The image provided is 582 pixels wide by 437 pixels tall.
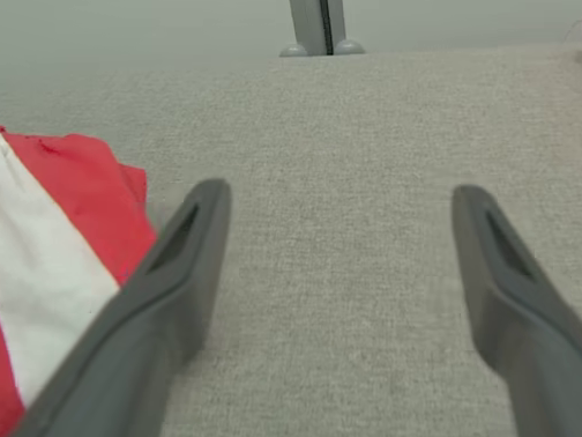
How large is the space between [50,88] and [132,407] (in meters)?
0.415

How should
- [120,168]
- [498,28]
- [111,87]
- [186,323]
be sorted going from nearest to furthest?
[186,323]
[120,168]
[111,87]
[498,28]

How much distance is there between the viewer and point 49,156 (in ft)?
0.750

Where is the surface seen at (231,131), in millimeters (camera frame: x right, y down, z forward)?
(-35, -52, 330)

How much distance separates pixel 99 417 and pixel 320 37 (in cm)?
68.4

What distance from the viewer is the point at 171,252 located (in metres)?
0.092

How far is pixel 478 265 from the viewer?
87 millimetres

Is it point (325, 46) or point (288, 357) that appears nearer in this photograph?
point (288, 357)

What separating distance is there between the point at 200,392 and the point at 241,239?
2.86 inches

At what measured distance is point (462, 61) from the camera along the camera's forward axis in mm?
377

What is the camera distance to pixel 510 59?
1.215 ft

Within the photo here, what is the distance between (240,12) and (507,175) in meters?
0.515

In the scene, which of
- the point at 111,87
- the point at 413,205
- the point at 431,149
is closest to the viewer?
the point at 413,205

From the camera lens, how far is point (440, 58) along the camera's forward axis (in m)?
0.386

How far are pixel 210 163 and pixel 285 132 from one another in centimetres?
4.7

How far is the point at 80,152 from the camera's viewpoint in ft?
0.752

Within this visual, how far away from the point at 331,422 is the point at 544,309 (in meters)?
0.126

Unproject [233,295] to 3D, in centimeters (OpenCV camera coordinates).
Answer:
(-2.3, 3.0, 23.2)

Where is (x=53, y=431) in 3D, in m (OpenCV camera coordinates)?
(-0.025, 0.023, 0.065)

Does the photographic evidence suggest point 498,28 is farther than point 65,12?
No

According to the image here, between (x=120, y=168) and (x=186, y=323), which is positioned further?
(x=120, y=168)

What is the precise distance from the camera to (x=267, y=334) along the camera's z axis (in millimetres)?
216

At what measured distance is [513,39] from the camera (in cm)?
64.7
